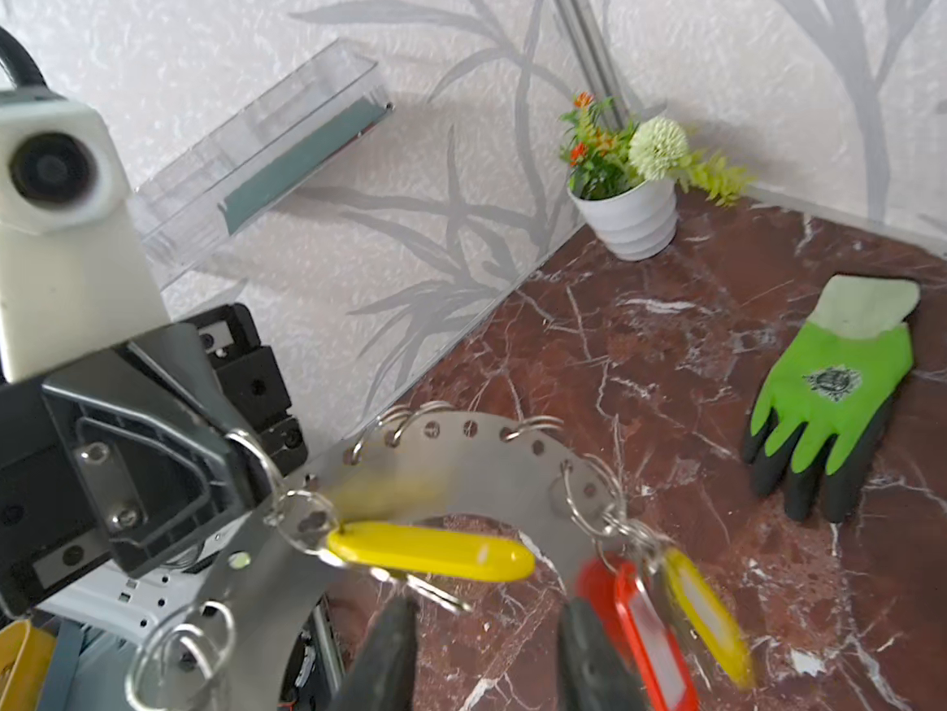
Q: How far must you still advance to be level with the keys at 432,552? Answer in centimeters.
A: approx. 3.4 cm
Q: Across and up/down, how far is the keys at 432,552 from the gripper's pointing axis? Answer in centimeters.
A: 1.0 cm to the left, 2.3 cm down
